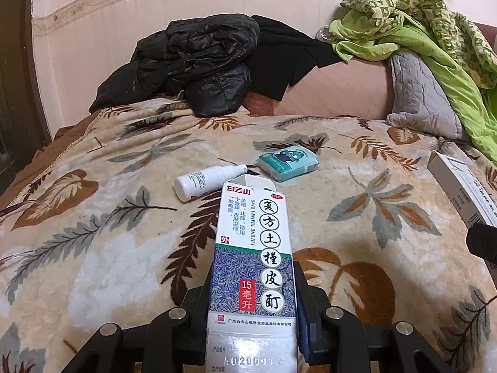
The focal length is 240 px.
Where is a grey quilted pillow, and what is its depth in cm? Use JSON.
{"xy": [421, 94], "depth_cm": 48.9}
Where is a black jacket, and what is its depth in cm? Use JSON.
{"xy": [196, 64], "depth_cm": 49.8}
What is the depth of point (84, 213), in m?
0.243
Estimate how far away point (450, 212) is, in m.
0.252
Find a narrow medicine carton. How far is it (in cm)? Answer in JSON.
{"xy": [253, 243], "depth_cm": 10.0}
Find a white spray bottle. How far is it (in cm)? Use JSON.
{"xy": [208, 180], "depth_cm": 26.6}
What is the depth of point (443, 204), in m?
0.268
